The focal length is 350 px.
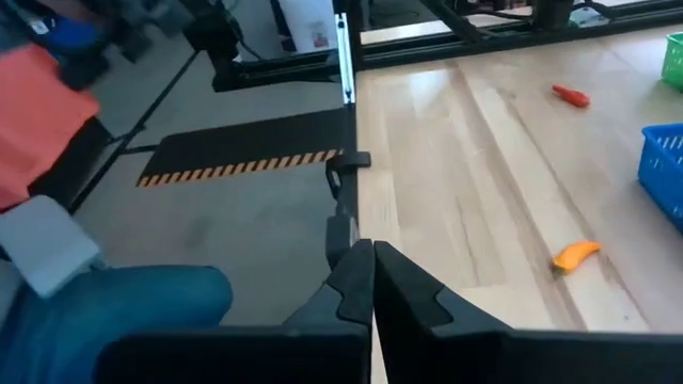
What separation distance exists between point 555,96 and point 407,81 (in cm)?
22.7

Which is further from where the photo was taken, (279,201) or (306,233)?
(279,201)

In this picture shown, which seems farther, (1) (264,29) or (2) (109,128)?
(1) (264,29)

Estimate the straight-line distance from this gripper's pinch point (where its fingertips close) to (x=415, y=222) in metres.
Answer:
0.282

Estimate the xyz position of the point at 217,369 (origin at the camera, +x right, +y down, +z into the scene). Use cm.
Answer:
(-1.3, 1.8, 3.6)

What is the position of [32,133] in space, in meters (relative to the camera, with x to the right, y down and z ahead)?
(-1.554, -0.306, 1.718)

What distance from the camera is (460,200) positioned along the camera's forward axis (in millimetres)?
393

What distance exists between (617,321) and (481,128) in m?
0.279

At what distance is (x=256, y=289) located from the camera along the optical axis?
133.7 cm

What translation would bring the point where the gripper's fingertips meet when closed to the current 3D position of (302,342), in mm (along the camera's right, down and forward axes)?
(-15, -4, -74)

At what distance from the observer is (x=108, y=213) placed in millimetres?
1783

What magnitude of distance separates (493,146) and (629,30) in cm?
39.8

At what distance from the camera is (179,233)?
5.254 ft

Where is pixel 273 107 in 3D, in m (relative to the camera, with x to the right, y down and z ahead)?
(-0.452, -0.571, 2.257)

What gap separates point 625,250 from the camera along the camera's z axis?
31.9cm

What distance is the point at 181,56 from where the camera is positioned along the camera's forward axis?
320.1 cm

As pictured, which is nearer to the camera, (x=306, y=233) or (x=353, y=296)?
(x=353, y=296)

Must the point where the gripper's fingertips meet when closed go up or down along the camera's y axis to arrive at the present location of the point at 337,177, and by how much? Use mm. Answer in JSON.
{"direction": "up", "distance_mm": 42}

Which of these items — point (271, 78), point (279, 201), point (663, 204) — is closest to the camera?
point (663, 204)

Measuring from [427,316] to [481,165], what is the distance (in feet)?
1.313

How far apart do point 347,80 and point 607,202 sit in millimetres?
401

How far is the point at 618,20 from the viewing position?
0.588 m

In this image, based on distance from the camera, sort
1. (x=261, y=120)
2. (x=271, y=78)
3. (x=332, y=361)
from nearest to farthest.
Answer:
1. (x=332, y=361)
2. (x=271, y=78)
3. (x=261, y=120)

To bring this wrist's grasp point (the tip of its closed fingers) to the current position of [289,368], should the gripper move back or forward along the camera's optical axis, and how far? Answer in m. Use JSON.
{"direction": "back", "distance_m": 0.073}

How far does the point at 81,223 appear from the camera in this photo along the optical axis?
1.770m

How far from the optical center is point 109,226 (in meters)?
1.718

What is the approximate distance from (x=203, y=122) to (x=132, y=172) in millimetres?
532
